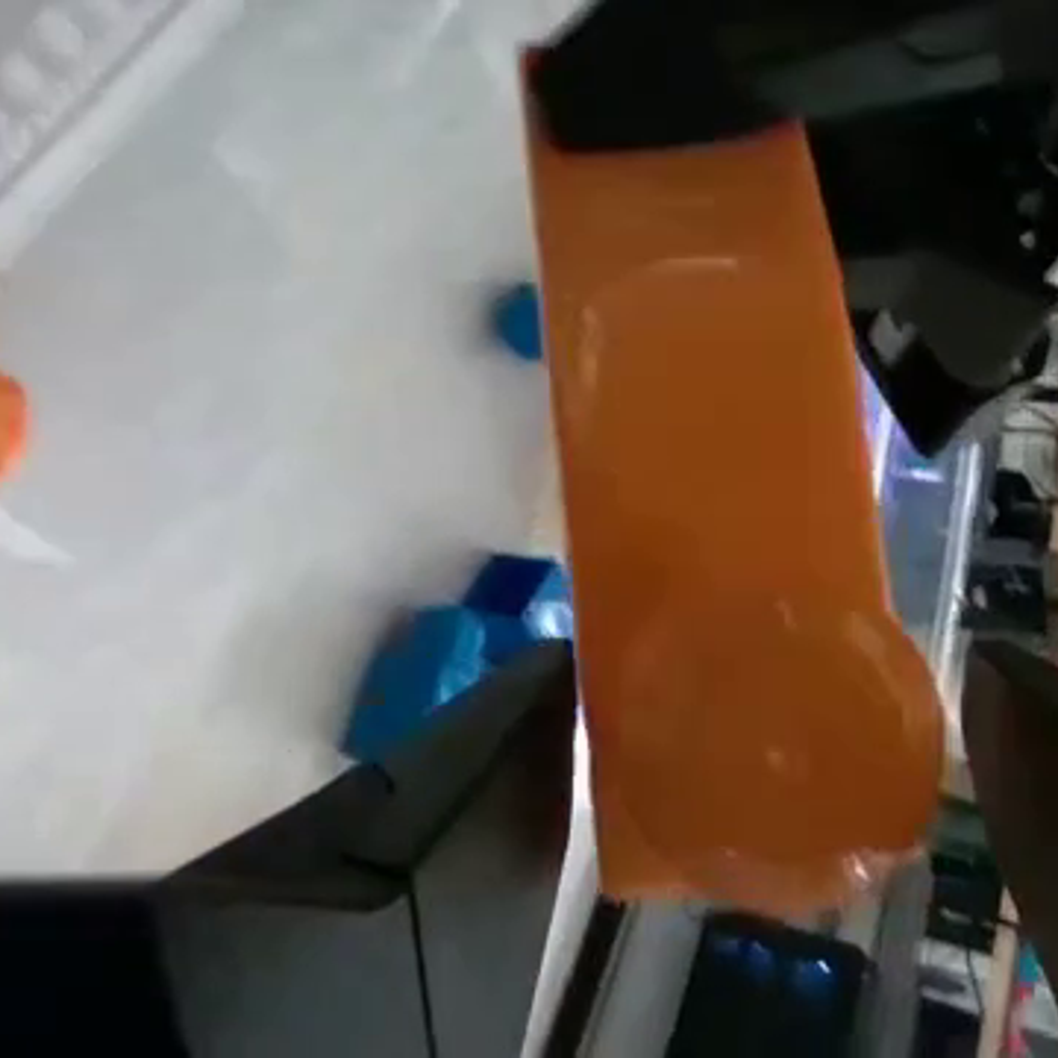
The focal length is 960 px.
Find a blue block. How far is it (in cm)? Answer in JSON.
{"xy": [427, 662], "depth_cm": 32.4}
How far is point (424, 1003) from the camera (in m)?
0.063
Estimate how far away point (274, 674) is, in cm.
29.9
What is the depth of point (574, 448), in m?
0.101
